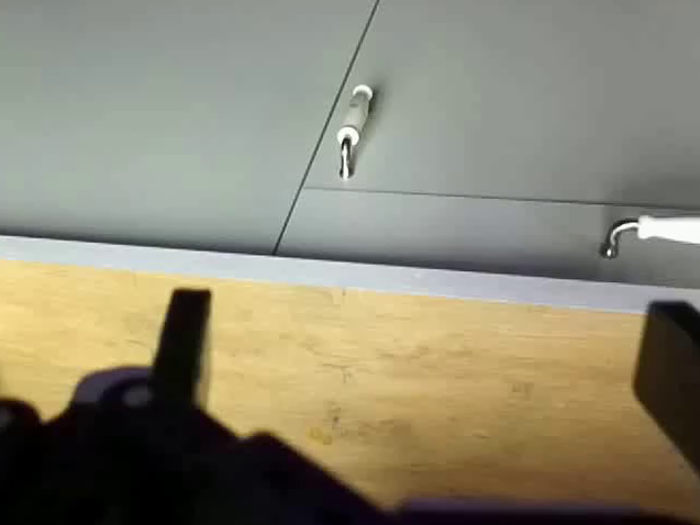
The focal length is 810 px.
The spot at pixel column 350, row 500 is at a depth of 3.4 inches.
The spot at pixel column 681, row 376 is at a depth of 6.0 inches.
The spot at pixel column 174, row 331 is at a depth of 5.3 inches.
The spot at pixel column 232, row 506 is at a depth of 3.4 inches.
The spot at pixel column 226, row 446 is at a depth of 3.8 inches.
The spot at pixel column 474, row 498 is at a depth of 25.7 inches.
